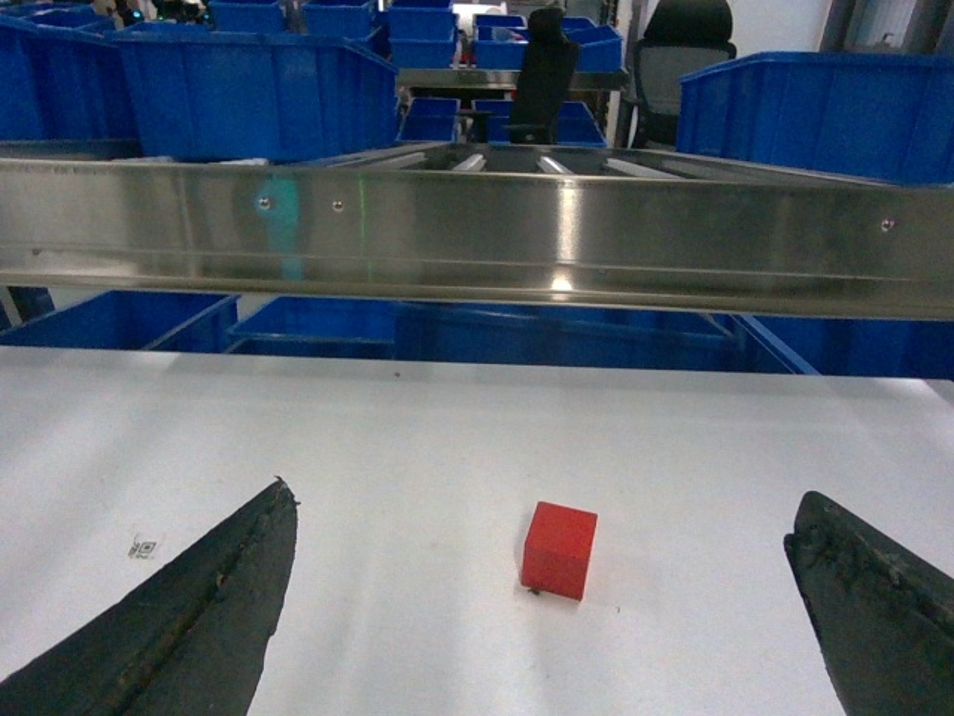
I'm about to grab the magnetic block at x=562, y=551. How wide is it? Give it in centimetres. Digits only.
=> 3.4
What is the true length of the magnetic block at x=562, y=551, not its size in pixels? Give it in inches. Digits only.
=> 1.9
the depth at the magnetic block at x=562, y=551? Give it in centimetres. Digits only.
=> 32.1
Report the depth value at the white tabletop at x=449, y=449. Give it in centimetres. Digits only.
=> 44.7
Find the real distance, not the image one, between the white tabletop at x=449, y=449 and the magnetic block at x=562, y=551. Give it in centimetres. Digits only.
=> 14.9
